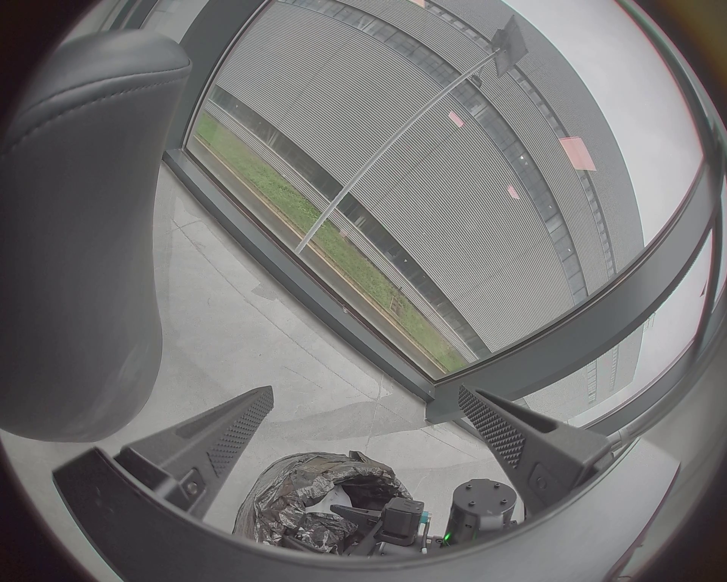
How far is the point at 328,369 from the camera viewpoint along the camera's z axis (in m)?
0.533

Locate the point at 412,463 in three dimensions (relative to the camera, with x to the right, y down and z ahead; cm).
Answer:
(16.2, 56.8, 50.9)

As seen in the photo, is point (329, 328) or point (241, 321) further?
point (329, 328)

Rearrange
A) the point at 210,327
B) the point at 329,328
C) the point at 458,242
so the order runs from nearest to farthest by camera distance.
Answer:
the point at 210,327, the point at 458,242, the point at 329,328

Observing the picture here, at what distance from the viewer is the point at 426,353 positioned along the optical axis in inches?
27.72

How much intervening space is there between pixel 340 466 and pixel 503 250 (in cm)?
56.9

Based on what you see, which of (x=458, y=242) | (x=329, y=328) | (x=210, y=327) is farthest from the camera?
(x=329, y=328)

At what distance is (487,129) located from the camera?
317 millimetres

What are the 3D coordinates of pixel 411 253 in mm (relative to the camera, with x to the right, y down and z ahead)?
(131, -103, 520)

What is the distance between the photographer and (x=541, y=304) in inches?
19.18

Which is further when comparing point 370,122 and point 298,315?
point 298,315

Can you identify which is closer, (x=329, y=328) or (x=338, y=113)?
(x=338, y=113)

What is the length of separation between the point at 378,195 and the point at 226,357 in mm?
519

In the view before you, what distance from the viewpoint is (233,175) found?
0.508 metres

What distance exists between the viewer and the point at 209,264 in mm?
440

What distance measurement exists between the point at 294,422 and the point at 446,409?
1.833ft

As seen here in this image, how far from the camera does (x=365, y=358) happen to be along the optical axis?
0.658 metres

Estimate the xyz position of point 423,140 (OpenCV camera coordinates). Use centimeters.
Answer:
(13.7, -34.4, 36.6)

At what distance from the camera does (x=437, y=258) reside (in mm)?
508

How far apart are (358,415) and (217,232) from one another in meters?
0.689

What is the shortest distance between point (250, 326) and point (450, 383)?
74.8 cm

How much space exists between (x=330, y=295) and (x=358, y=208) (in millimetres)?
294

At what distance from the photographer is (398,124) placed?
360mm
